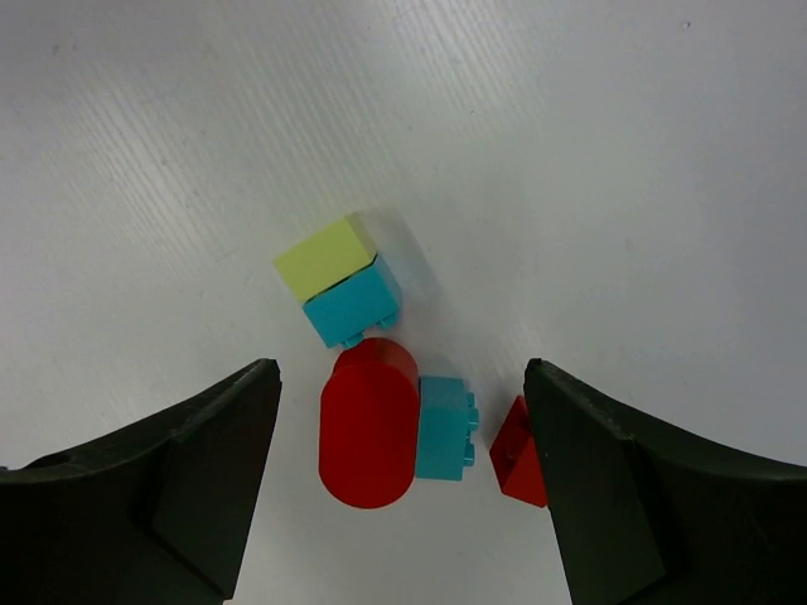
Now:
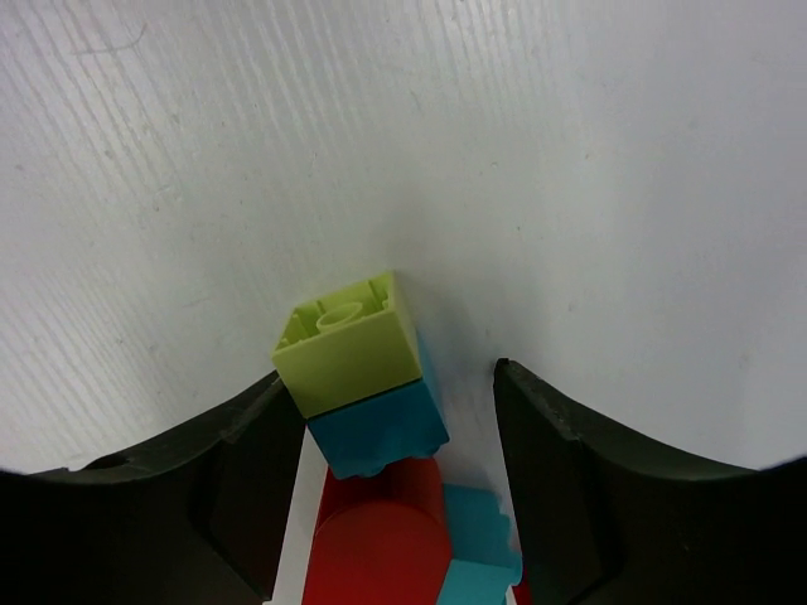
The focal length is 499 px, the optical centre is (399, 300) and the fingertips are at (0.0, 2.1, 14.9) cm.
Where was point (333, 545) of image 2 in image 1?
[334, 397]
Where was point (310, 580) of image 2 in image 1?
[322, 429]
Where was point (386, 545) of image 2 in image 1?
[372, 397]
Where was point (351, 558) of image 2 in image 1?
[349, 411]
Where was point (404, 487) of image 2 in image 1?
[380, 353]
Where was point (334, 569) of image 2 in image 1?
[339, 421]
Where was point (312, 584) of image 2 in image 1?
[323, 432]
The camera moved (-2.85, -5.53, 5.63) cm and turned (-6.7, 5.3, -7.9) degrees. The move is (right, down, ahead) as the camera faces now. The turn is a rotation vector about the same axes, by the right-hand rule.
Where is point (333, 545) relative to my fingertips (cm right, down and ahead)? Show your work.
In image 1: (334, 397)
Lens distortion: small
With the camera's turn undone = (334, 397) rotated by (6.7, -5.3, 7.9) degrees = (279, 326)
Shift in y = 326 - 545 = -219 px
Pixels from centre = 326 - 300 = 26 px
Depth = (focal length * move down - pixels from centre * move ahead) / shift = (499 * (-5.53) - 26 * 5.63) / (-219) = (-2759.47 - 146.38) / (-219) = -2905.85 / (-219) = 13.3 cm
Right of the camera = (x - centre x) * depth / focal length = (333 - 399) * 13.3 / 499 = -1.8 cm
Down from the camera = (y - centre y) * depth / focal length = (545 - 300) * 13.3 / 499 = 6.5 cm
Offset = (right, down, depth) - fingertips = (-1.8, 6.5, 13.3) - (0.0, 2.1, 14.9) = (-1.8, 4.4, -1.6) cm
Is that point where the fingertips would close? maybe
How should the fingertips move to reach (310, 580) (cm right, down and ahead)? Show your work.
In image 1: (322, 429)
Lens distortion: small
With the camera's turn undone = (322, 429) rotated by (6.7, -5.3, 7.9) degrees = (263, 356)
Shift in y = 356 - 580 = -224 px
Pixels from centre = 356 - 300 = 56 px
Depth = (focal length * move down - pixels from centre * move ahead) / shift = (499 * (-5.53) - 56 * 5.63) / (-224) = (-2759.47 - 315.28) / (-224) = -3074.75 / (-224) = 13.7 cm
Right of the camera = (x - centre x) * depth / focal length = (310 - 399) * 13.7 / 499 = -2.4 cm
Down from the camera = (y - centre y) * depth / focal length = (580 - 300) * 13.7 / 499 = 7.7 cm
Offset = (right, down, depth) - fingertips = (-2.4, 7.7, 13.7) - (0.0, 2.1, 14.9) = (-2.4, 5.6, -1.2) cm
Is that point where the fingertips would close? no
